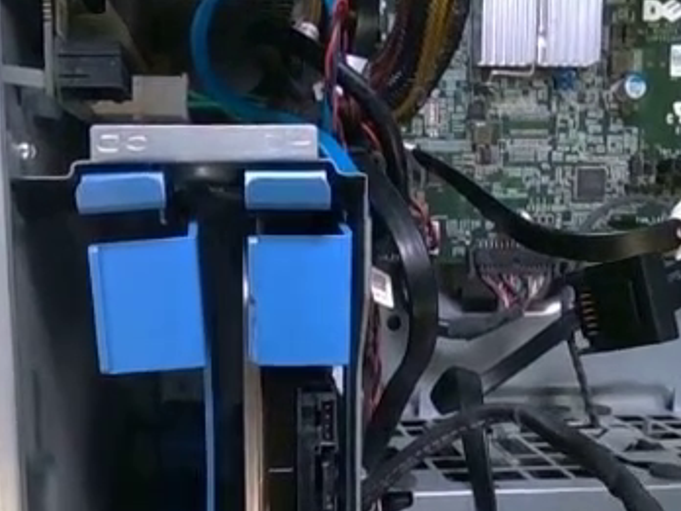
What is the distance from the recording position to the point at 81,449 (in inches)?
7.99

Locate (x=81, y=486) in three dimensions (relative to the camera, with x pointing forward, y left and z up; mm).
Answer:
(200, 70, -63)

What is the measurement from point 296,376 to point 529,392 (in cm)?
17.6

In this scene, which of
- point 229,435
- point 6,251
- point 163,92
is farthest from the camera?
point 163,92

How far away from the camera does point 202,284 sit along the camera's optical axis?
0.506ft

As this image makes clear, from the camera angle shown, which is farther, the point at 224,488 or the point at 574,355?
the point at 574,355

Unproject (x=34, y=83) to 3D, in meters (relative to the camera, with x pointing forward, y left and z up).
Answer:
(0.153, 0.061, 0.034)

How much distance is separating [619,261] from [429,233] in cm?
16.8

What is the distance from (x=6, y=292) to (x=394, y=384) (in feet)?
0.340

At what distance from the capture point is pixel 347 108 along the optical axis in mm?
213

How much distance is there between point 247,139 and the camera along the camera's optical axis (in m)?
0.152

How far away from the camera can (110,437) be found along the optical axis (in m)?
0.244

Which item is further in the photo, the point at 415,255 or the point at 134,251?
the point at 415,255

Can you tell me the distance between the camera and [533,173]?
0.984 feet

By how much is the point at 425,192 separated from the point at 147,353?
0.164 m

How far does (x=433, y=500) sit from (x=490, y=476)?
0.017 metres

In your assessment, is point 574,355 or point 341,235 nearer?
point 341,235

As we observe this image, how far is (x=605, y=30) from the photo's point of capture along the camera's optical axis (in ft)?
0.990

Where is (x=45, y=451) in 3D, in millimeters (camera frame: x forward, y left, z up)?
(168, 67, -44)

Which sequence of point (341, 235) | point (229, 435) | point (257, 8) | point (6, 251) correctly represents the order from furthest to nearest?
point (257, 8)
point (229, 435)
point (341, 235)
point (6, 251)

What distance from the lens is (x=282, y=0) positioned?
0.220 meters

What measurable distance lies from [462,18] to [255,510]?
0.479 feet

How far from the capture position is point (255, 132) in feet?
0.500
